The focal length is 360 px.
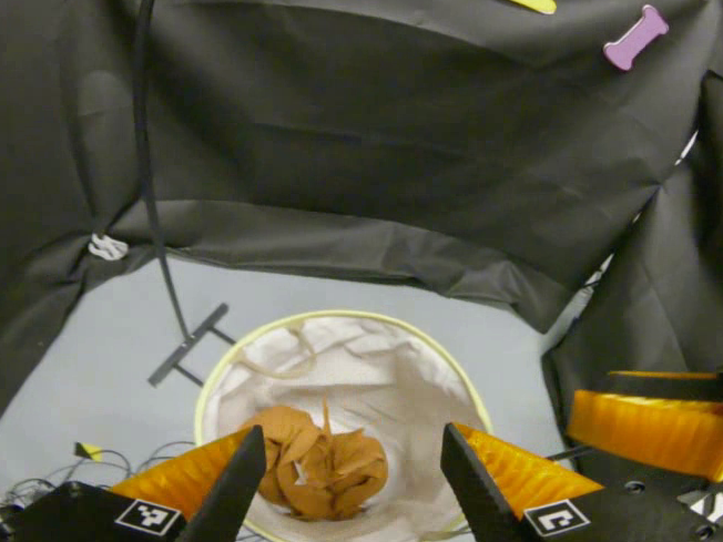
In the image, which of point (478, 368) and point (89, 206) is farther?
point (478, 368)

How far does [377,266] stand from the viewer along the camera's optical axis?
3.304 ft

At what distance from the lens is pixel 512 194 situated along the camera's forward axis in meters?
0.799

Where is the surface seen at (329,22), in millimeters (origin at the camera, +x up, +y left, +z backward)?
(507, 56, -487)

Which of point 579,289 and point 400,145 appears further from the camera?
point 579,289

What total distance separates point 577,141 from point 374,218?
556 mm

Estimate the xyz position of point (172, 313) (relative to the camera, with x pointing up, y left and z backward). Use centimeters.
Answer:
(-12.8, 51.9, -87.0)

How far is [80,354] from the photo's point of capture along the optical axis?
27.93 inches

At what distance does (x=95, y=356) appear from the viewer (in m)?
0.723

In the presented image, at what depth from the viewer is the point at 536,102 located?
60.2 cm

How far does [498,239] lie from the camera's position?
91.7 centimetres

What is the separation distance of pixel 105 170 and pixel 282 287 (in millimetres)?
637

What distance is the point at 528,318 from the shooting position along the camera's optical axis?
1122 mm

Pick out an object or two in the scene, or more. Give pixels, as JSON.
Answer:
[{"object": "brown clothes", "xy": [323, 457]}, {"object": "laundry hamper", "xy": [228, 374]}]

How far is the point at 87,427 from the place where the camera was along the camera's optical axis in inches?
23.46

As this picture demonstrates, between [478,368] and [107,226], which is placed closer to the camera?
[107,226]

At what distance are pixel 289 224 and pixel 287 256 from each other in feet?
0.382

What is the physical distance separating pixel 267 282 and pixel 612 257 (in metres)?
1.034
